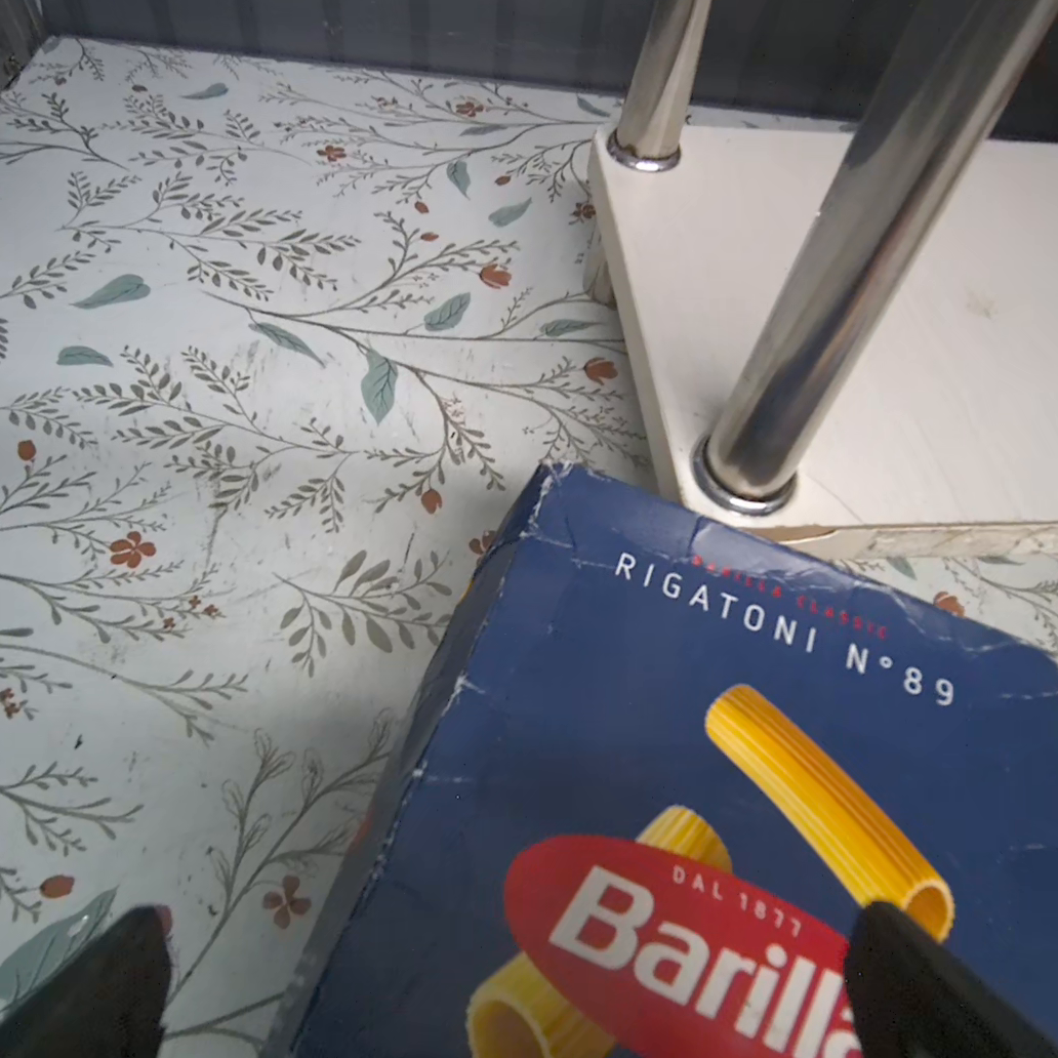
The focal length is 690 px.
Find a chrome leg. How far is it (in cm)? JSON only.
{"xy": [831, 253], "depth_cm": 13.7}
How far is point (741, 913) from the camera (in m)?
0.139
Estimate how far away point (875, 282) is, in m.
0.137
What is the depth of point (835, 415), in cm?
21.7
